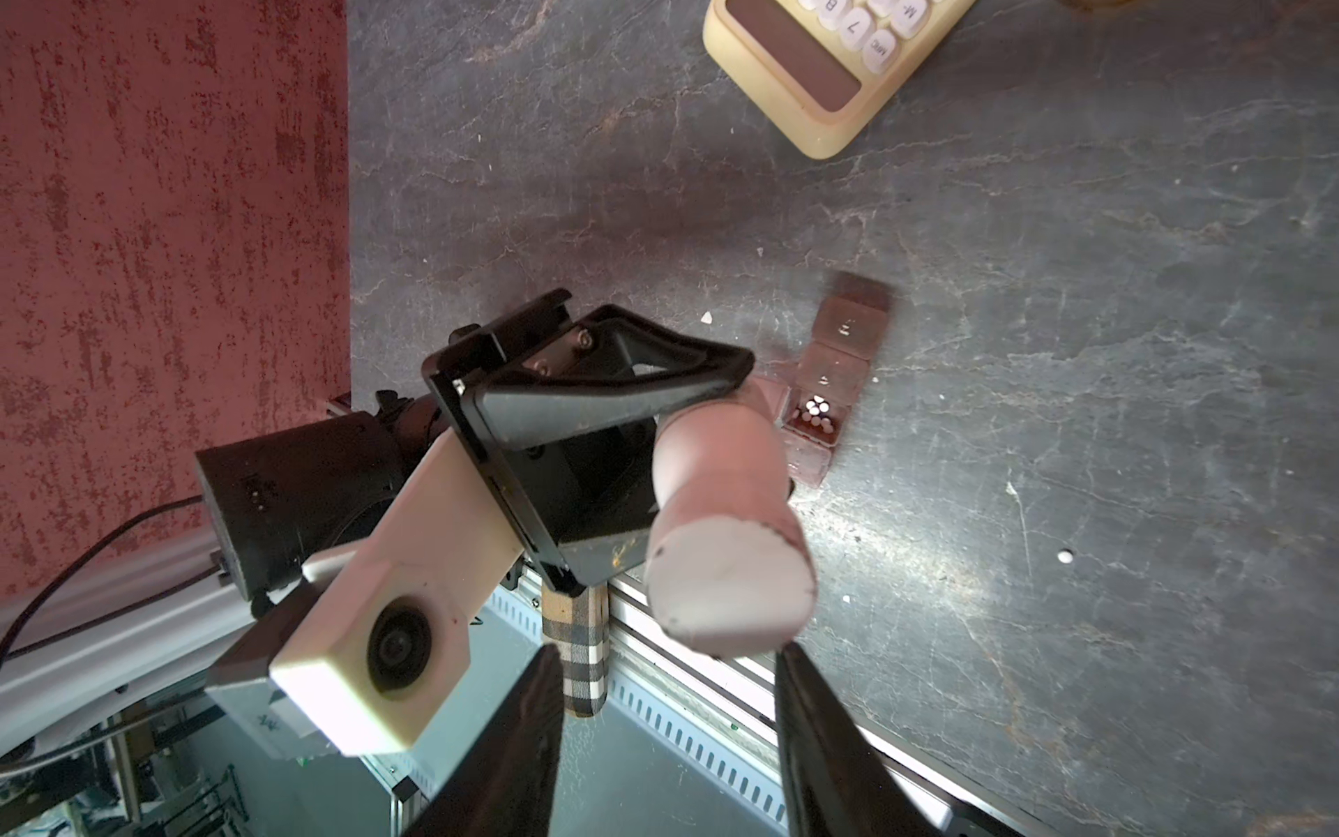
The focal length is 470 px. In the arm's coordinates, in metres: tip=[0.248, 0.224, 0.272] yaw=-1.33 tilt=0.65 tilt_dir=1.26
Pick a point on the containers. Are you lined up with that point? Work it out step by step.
Containers: pixel (834, 377)
Where the gripper would land if it went straight down: (871, 435)
Gap right in the image ≈ -0.020 m
Gap up in the image ≈ 0.037 m
Image right, in the arm's axes = (cos(yaw), sin(yaw)) = (cos(-1.33), sin(-1.33)) = (0.238, -0.971)
Image up, in the arm's axes = (-sin(yaw), cos(yaw)) = (0.971, 0.238)
Move = gap right · image right + gap up · image up = -0.020 · (0.238, -0.971) + 0.037 · (0.971, 0.238) = (0.031, 0.028) m
Goal = tip + move = (0.248, 0.224) + (0.031, 0.028) = (0.279, 0.252) m
Length of the move = √(0.031² + 0.028²) = 0.042 m
Lined up (within 0.02 m)? 0.042 ≥ 0.02, so no
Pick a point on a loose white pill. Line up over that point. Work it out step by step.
Loose white pill: pixel (1065, 556)
Where the gripper would land if it went straight down: (871, 435)
Gap right in the image ≈ 0.106 m
Gap up in the image ≈ -0.056 m
Image right, in the arm's axes = (cos(yaw), sin(yaw)) = (cos(-1.33), sin(-1.33)) = (0.238, -0.971)
Image up, in the arm's axes = (-sin(yaw), cos(yaw)) = (0.971, 0.238)
Move = gap right · image right + gap up · image up = 0.106 · (0.238, -0.971) + (-0.056) · (0.971, 0.238) = (-0.029, -0.116) m
Goal = tip + move = (0.248, 0.224) + (-0.029, -0.116) = (0.219, 0.108) m
Length of the move = √((-0.029)² + (-0.116)²) = 0.120 m
Lined up before the move (within 0.02 m)? 0.120 ≥ 0.02, so no
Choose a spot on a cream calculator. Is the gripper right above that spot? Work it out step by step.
Cream calculator: pixel (818, 65)
Where the gripper would land if it went straight down: (871, 435)
Gap right in the image ≈ -0.036 m
Gap up in the image ≈ 0.207 m
Image right, in the arm's axes = (cos(yaw), sin(yaw)) = (cos(-1.33), sin(-1.33)) = (0.238, -0.971)
Image up, in the arm's axes = (-sin(yaw), cos(yaw)) = (0.971, 0.238)
Move = gap right · image right + gap up · image up = -0.036 · (0.238, -0.971) + 0.207 · (0.971, 0.238) = (0.192, 0.084) m
Goal = tip + move = (0.248, 0.224) + (0.192, 0.084) = (0.440, 0.308) m
Length of the move = √(0.192² + 0.084²) = 0.210 m
Lined up (within 0.02 m)? 0.210 ≥ 0.02, so no
